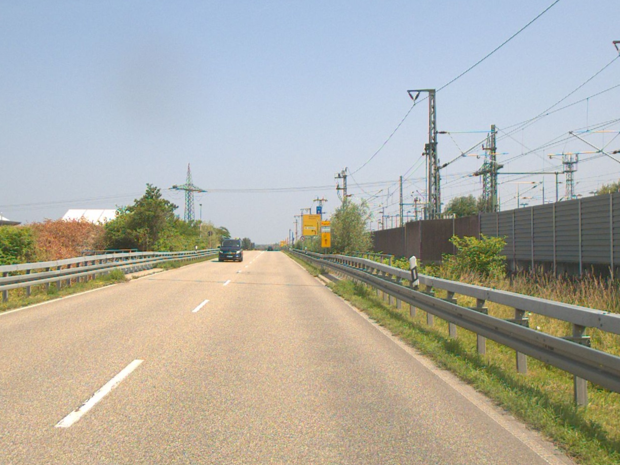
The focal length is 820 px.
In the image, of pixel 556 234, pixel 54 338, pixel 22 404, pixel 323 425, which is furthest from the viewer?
pixel 556 234

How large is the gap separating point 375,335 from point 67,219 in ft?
172

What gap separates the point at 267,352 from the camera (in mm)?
11920

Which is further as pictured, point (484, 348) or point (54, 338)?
point (54, 338)

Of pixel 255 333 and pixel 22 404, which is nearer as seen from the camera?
pixel 22 404

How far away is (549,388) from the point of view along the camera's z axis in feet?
30.4

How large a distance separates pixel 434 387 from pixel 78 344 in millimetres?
5993

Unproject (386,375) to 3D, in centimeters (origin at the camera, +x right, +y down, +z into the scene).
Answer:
(92, 165, 990)

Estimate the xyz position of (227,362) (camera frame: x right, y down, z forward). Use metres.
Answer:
(-1.10, 1.65, 10.81)

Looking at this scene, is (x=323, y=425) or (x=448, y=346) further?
(x=448, y=346)

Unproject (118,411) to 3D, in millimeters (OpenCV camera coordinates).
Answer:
(-1789, 1597, 7593)

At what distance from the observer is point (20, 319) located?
1633cm

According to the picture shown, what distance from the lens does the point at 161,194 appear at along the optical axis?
56.8 m

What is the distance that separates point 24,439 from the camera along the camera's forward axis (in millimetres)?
6426

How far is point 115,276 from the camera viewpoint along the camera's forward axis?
31.2 meters

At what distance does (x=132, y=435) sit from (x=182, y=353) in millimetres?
5057

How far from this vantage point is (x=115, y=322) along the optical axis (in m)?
15.9

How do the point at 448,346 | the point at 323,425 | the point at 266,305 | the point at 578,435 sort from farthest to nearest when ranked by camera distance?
the point at 266,305 > the point at 448,346 > the point at 323,425 > the point at 578,435

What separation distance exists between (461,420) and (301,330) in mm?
7932

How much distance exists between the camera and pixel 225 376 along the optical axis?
958 cm

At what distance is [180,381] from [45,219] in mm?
55999

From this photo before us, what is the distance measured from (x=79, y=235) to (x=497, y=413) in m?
54.5

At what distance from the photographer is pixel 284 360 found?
36.4 ft
